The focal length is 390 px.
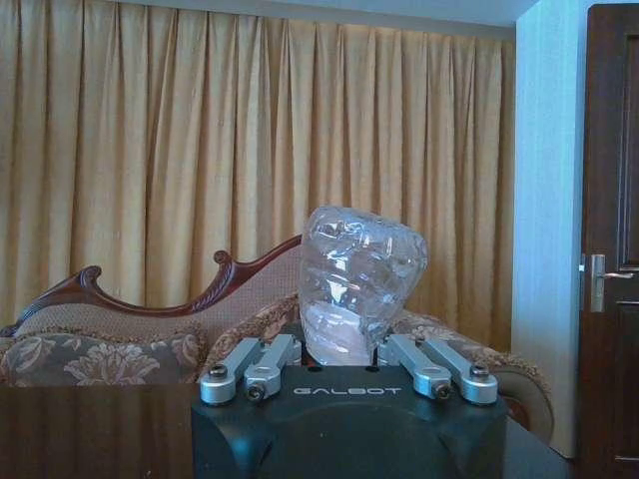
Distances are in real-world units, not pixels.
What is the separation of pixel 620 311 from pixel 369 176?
1424 millimetres

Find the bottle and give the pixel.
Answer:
(356,286)

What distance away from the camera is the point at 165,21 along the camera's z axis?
7.349 feet

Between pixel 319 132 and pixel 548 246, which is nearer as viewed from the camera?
pixel 548 246

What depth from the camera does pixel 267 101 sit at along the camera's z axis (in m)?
2.325

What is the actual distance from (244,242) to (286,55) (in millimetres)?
1164

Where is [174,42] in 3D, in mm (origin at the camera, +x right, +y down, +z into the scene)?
(-819, -1161, 2252)

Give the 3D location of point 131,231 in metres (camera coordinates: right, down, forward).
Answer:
(-1.043, -0.063, 2.206)

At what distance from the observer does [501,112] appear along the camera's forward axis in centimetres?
253.2

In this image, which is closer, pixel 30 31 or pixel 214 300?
pixel 214 300

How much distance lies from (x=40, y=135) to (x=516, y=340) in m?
2.824

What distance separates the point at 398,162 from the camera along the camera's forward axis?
2434mm

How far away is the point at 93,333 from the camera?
1518 mm

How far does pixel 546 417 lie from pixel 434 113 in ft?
6.490

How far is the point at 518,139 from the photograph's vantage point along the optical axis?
2075 millimetres

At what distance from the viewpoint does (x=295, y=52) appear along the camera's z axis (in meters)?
2.355

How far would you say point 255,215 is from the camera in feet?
7.440
